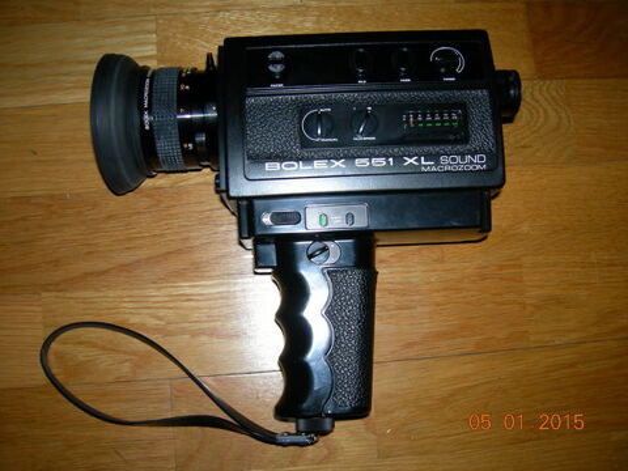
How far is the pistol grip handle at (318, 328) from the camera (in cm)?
40.6
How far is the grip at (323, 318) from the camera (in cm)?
40.6
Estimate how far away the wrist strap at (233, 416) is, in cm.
41.3
